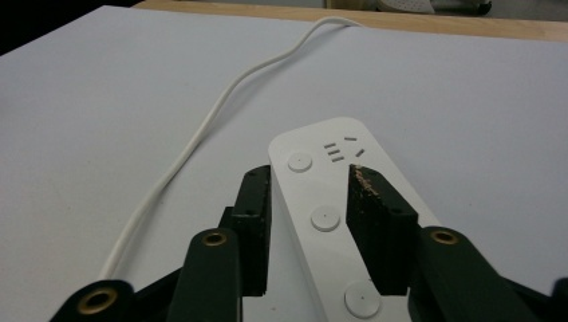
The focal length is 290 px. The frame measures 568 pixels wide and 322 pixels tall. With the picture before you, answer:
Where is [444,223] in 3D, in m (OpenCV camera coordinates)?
(0.095, 0.038, 0.172)

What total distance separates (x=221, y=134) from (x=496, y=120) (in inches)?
8.62

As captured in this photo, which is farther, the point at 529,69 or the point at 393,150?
the point at 529,69

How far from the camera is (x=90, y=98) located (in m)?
0.32

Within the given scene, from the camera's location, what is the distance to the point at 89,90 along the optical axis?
0.34m

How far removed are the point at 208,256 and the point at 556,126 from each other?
264 mm

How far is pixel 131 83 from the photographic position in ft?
1.10

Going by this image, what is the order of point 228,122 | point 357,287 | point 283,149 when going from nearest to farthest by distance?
point 357,287
point 283,149
point 228,122

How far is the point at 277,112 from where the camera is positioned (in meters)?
0.26

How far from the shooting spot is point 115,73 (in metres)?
0.36

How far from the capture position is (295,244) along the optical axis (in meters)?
0.16

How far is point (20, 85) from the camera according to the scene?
0.37m

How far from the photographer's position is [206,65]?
339 mm

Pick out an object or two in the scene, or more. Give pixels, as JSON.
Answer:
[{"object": "power strip", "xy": [340, 222]}]

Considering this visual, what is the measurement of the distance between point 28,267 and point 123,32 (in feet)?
1.24

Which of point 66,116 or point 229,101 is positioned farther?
point 66,116

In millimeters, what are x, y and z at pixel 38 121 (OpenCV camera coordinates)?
(-262, -41, 308)

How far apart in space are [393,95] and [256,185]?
0.21m
